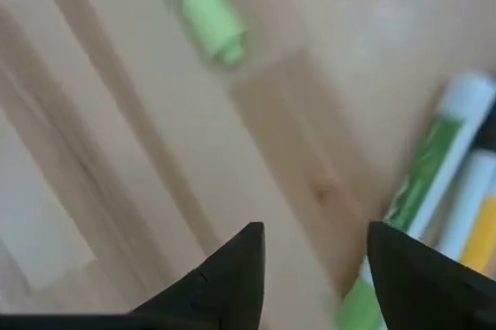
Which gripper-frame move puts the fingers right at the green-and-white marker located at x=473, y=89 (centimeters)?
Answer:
Right by 6.4 centimetres / up by 3.5 centimetres / forward by 4.9 centimetres.
